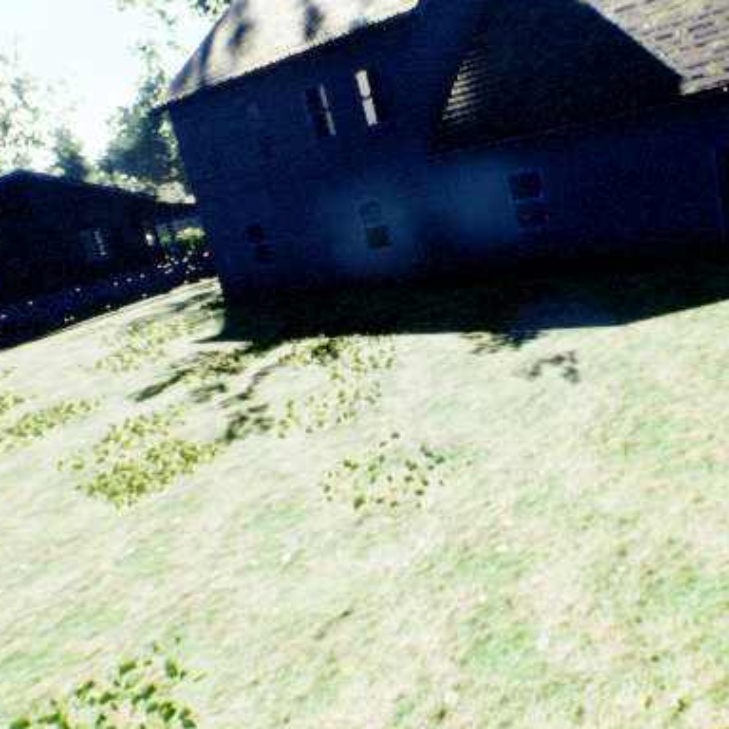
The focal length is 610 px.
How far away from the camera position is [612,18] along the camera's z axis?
13780 millimetres

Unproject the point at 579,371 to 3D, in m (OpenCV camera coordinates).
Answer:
(2.98, 0.07, 8.07)

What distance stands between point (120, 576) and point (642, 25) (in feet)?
49.1

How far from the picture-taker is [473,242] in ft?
52.2

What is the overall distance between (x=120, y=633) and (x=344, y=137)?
14.6 m

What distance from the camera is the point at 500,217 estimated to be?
1514 cm

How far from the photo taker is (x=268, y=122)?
738 inches

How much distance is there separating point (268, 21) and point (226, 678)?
804 inches

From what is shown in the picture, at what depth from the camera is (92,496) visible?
860 centimetres

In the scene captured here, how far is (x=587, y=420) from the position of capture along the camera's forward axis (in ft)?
22.0

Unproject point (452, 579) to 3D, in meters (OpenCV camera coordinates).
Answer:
(0.72, 1.65, 4.94)

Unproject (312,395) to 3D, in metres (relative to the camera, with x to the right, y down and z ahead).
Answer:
(-0.75, 0.42, 9.89)

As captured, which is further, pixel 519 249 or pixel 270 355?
pixel 519 249

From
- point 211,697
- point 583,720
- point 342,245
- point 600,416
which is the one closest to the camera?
point 583,720

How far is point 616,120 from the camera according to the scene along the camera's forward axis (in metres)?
12.4

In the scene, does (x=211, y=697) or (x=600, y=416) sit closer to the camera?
(x=211, y=697)

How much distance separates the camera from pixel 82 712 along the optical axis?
193 inches

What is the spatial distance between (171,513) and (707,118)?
39.6 ft

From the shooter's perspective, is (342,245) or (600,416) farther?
(342,245)

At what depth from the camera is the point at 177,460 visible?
883 centimetres

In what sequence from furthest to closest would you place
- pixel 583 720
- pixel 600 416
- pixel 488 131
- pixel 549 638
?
pixel 488 131 → pixel 600 416 → pixel 549 638 → pixel 583 720

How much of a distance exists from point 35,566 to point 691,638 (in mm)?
6390

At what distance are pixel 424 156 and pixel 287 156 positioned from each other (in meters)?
5.01
